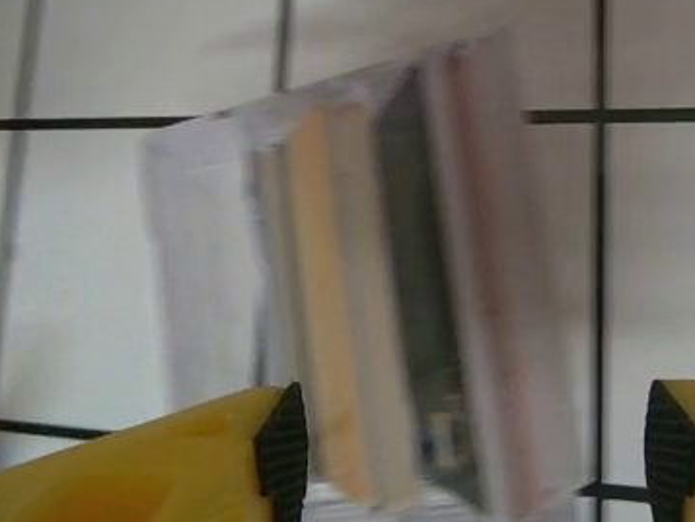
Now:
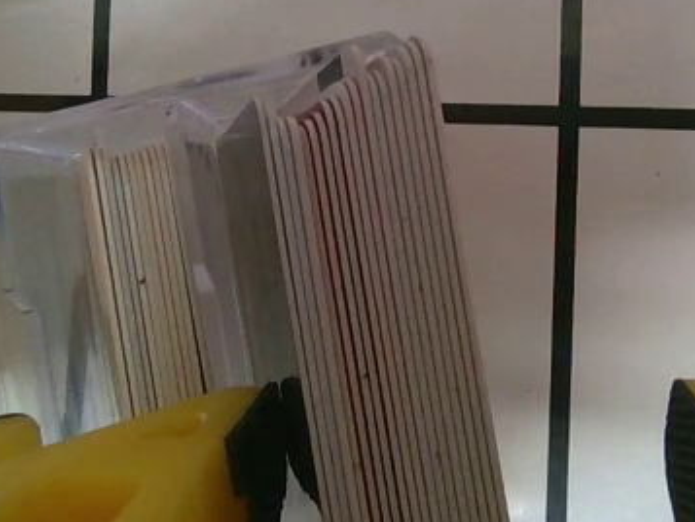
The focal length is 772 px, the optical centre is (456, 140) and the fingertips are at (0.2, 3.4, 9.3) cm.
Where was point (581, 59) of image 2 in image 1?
[605, 78]
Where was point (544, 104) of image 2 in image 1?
[581, 108]
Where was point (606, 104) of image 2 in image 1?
[624, 107]
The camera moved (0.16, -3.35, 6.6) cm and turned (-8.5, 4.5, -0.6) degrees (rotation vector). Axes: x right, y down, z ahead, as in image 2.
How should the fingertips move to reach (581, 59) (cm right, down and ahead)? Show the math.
In image 1: (605, 78)
Lens distortion: small
With the camera's turn undone = (605, 78) rotated by (8.5, -4.5, 0.6) degrees = (547, -37)
Disparity in y = -37 - 59 = -96 px
Pixels from centre = -37 - 140 = -177 px
Depth = (focal length * move down - pixels from centre * move ahead) / disparity = (772 * (-3.35) - (-177) * 6.6) / (-96) = (-2586.2 - (-1168.2)) / (-96) = -1418 / (-96) = 14.8 cm
Right of the camera = (x - centre x) * depth / focal length = (581 - 456) * 14.8 / 772 = 2.4 cm
Down from the camera = (y - centre y) * depth / focal length = (59 - 140) * 14.8 / 772 = -1.6 cm
Offset = (right, down, depth) - fingertips = (2.4, -1.6, 14.8) - (0.2, 3.4, 9.3) = (2.2, -5.0, 5.5) cm
Between the fingers? no
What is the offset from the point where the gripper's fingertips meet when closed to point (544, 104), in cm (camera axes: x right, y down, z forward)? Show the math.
In image 1: (581, 108)
Lens distortion: small
With the camera's turn undone = (581, 108) rotated by (8.5, -4.5, 0.6) degrees = (522, -6)
Disparity in y = -6 - 104 = -110 px
Pixels from centre = -6 - 140 = -146 px
Depth = (focal length * move down - pixels from centre * move ahead) / disparity = (772 * (-3.35) - (-146) * 6.6) / (-110) = (-2586.2 - (-963.6)) / (-110) = -1622.6 / (-110) = 14.8 cm
Right of the camera = (x - centre x) * depth / focal length = (544 - 456) * 14.8 / 772 = 1.7 cm
Down from the camera = (y - centre y) * depth / focal length = (104 - 140) * 14.8 / 772 = -0.7 cm
Offset = (right, down, depth) - fingertips = (1.7, -0.7, 14.8) - (0.2, 3.4, 9.3) = (1.5, -4.1, 5.5) cm
Between the fingers? no
